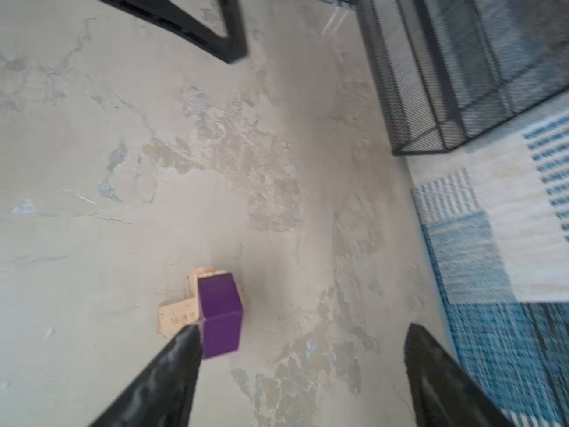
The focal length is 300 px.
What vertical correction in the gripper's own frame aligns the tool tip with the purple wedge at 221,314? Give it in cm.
down by 9.5

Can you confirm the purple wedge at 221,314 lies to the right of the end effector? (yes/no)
no

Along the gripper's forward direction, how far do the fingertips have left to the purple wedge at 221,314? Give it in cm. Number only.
9.2

